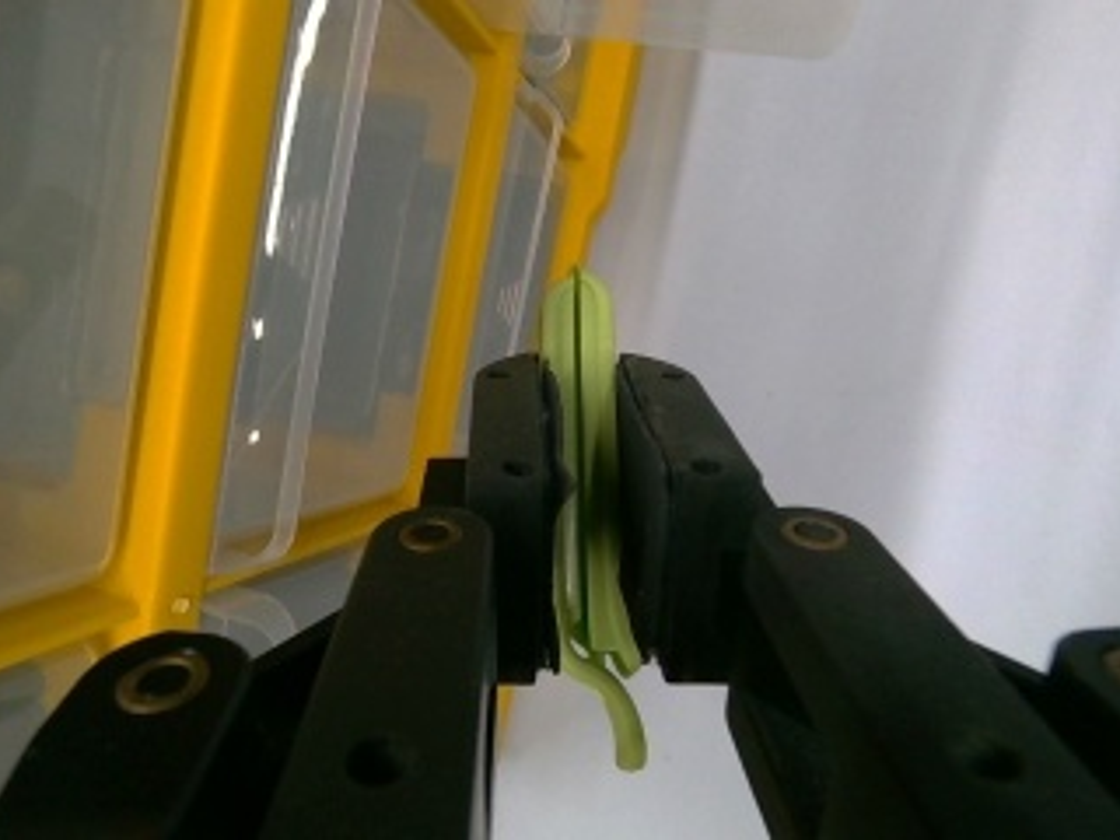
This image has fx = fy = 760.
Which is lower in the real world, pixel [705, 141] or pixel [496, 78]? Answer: pixel [705, 141]
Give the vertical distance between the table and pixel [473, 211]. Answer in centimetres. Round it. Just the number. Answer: 12
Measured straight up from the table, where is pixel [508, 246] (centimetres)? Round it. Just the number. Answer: 10
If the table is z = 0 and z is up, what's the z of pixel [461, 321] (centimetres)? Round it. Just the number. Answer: 11
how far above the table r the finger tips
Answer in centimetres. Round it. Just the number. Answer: 20
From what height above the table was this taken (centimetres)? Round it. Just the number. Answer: 31
